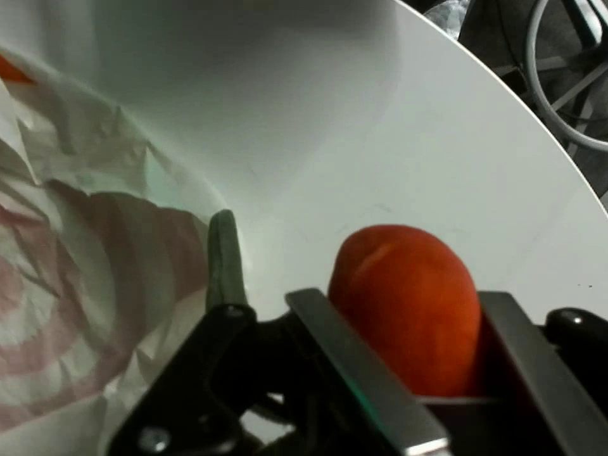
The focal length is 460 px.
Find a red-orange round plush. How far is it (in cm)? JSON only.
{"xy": [403, 296], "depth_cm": 11.9}
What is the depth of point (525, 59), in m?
1.15
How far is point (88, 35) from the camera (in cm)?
30.3
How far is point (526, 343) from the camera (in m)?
0.10
